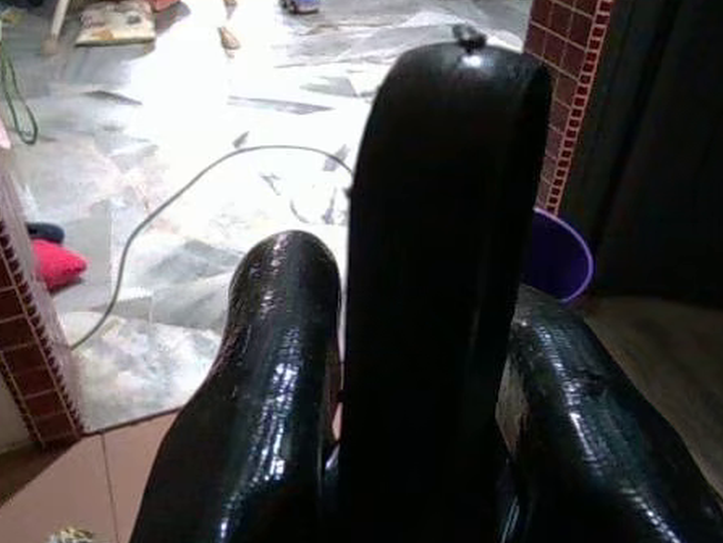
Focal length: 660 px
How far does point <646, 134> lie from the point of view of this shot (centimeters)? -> Roughly 112.2 cm
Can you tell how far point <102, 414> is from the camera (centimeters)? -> Roughly 109.1 cm
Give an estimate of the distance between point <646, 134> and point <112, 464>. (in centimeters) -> Roughly 101.8 cm
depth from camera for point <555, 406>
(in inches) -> Roughly 2.6 in
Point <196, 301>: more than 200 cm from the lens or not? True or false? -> False
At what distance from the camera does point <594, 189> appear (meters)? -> Roughly 1.211 m
